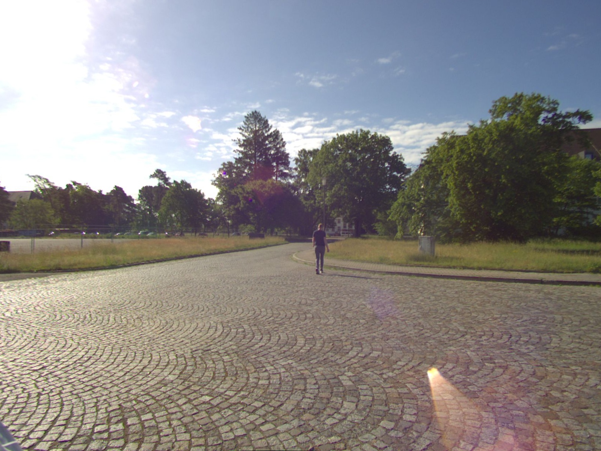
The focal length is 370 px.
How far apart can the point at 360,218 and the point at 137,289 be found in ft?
176

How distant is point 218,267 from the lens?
17.6 m

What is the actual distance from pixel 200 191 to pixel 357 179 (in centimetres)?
3198

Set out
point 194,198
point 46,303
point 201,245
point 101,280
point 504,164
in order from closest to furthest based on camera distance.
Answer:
point 46,303 < point 101,280 < point 504,164 < point 201,245 < point 194,198

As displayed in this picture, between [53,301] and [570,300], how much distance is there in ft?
38.6

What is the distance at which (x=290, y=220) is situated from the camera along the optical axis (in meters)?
68.6

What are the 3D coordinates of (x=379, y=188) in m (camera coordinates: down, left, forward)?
(-5.76, -12.81, 61.83)

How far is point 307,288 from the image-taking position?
10465 mm

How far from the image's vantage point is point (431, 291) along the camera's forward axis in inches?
394

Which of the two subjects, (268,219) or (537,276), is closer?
(537,276)

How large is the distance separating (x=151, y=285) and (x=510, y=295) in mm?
9605

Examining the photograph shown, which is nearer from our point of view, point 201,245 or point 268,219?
point 201,245

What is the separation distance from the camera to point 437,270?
15081 millimetres

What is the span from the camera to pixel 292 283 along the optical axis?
459 inches

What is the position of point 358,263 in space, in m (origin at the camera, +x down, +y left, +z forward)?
(1.81, -2.82, 18.69)

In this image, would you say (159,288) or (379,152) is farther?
(379,152)

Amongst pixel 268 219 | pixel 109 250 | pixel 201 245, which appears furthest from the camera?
pixel 268 219

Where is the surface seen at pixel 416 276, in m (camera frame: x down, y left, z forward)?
(1.80, -4.24, 14.12)

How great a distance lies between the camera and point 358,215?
6305 cm

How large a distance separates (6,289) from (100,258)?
30.7 ft

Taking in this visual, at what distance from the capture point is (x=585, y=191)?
4431cm

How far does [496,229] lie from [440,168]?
257 inches

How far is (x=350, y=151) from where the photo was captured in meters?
60.5
